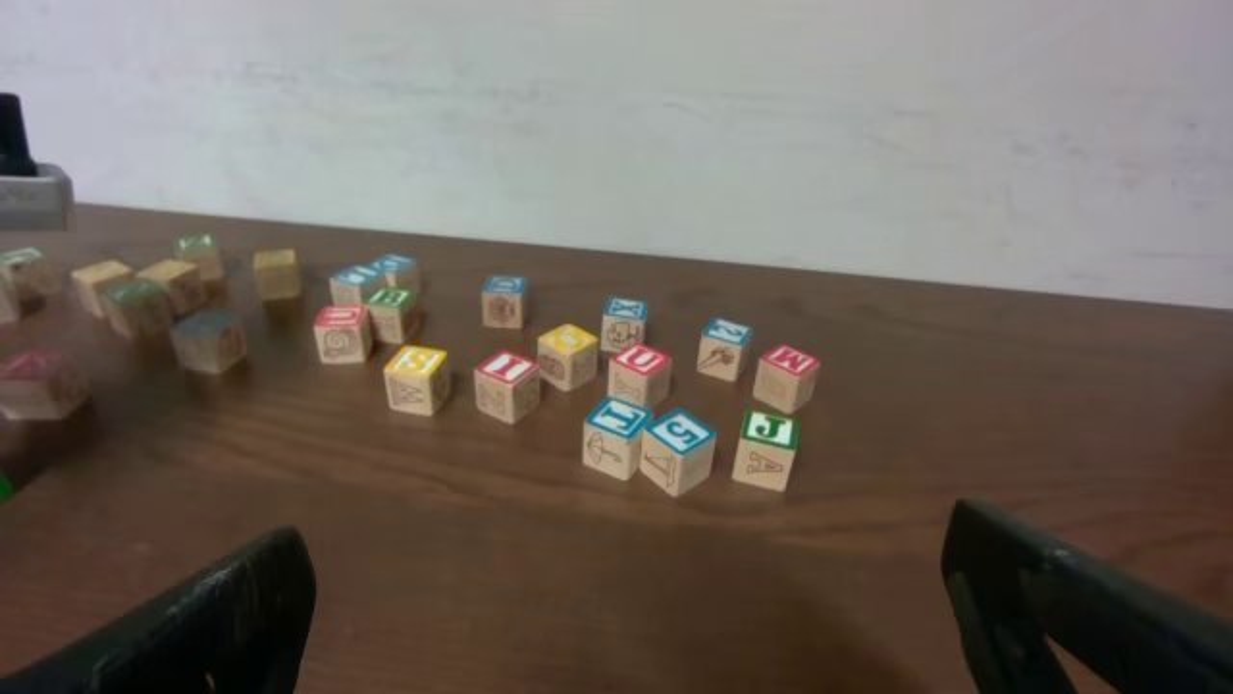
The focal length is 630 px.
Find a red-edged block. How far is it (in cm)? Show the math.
Location: (785, 378)
Edges: (757, 366), (813, 390)
Span in pixels = √((813 - 757)² + (390 - 366)²) = 61 px
Physical span ≈ 4.1 cm
Distance from the camera = focal length · physical span / span in pixels = 630 · 4.1 / 61 = 42.3 cm
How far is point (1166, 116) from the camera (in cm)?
51.1
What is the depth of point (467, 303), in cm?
52.0
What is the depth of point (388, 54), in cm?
55.9
